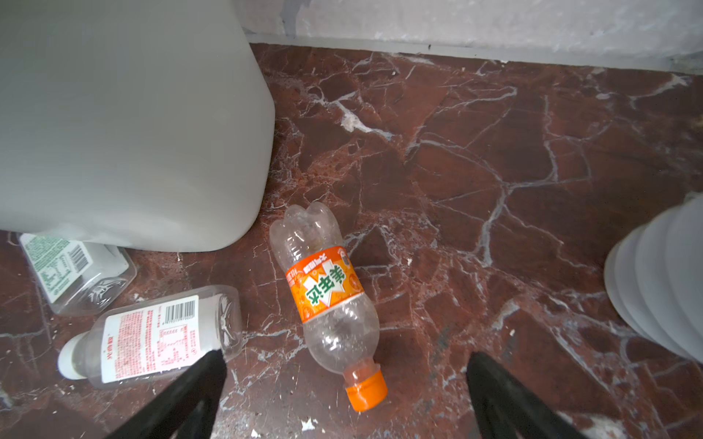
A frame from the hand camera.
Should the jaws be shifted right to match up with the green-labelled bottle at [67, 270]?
no

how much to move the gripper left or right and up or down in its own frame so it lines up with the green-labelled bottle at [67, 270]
0.271m left, 0.064m down

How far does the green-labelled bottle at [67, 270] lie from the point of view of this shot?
approx. 0.246m

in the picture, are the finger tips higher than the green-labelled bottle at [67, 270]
no

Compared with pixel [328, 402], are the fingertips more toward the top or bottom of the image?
top

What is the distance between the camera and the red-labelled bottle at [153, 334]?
approx. 0.210m

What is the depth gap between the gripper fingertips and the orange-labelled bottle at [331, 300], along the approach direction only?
approx. 0.081m

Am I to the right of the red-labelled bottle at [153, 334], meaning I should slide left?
yes

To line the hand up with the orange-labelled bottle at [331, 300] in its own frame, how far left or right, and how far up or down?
0.006m left, 0.047m down

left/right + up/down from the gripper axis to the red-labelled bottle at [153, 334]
0.159m left, 0.087m down

